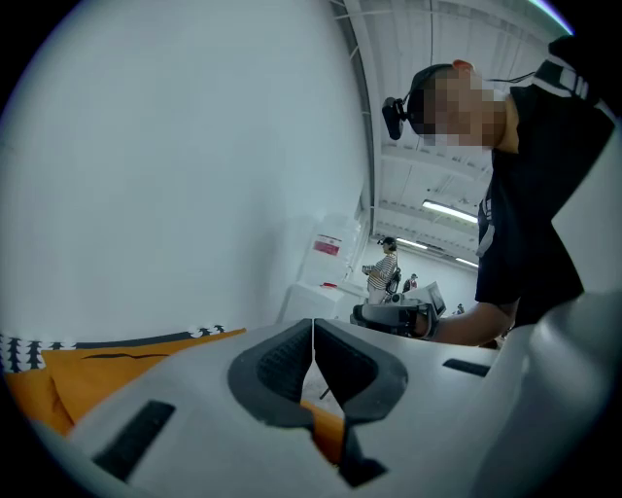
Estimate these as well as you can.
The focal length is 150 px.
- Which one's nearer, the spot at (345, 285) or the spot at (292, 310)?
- The spot at (292, 310) is the nearer one.
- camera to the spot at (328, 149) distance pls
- The camera is 0.874 metres from the spot at (328, 149).
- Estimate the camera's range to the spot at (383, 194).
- Close to 3.137 metres.
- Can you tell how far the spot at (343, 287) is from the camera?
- I'd estimate 1.735 metres.
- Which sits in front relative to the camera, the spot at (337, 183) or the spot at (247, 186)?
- The nearer one is the spot at (247, 186).
